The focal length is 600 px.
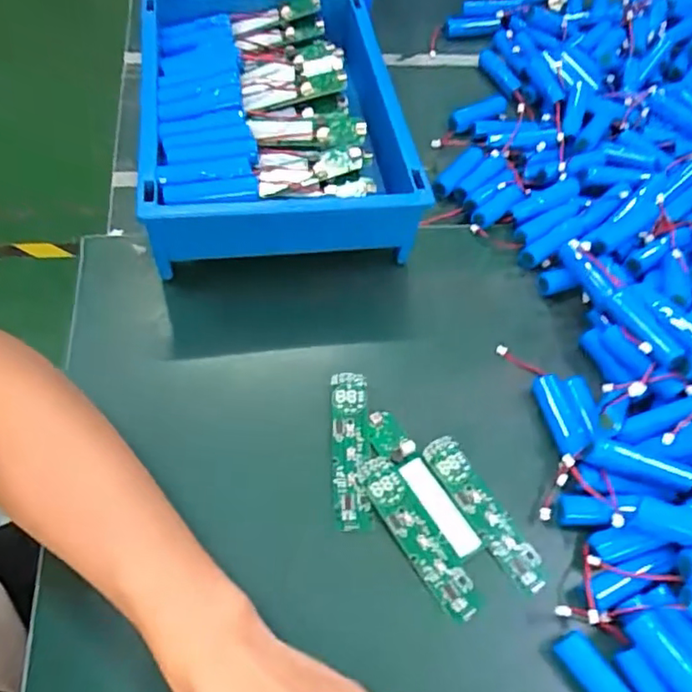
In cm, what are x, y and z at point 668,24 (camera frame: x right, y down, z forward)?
(38.3, -38.2, 72.8)

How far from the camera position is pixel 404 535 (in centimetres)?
38.7

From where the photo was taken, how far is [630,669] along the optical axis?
35.0 cm

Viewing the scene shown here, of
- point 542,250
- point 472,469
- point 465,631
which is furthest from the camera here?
point 542,250

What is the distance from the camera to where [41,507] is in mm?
326

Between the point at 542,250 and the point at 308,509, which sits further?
the point at 542,250

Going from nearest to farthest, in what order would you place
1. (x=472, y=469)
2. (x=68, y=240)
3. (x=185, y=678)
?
(x=185, y=678) < (x=472, y=469) < (x=68, y=240)

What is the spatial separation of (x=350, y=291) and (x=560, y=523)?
23.8 centimetres

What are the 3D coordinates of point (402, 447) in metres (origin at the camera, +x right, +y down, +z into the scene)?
(0.040, 0.072, 0.421)

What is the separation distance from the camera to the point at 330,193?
17.98 inches

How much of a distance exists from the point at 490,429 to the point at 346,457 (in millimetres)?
112

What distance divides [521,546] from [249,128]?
14.24 inches

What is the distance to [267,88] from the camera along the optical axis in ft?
1.62

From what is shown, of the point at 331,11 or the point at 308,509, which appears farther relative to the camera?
the point at 331,11

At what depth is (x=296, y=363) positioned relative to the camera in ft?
1.49

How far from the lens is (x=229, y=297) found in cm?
48.3

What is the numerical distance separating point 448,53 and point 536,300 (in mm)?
356

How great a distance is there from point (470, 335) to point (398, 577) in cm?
20.3

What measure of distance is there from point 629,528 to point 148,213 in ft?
1.26

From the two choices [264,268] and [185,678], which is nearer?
[185,678]

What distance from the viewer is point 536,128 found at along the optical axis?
2.015 feet

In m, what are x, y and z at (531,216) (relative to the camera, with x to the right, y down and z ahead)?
(0.170, -0.118, 0.554)

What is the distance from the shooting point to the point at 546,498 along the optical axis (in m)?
0.41
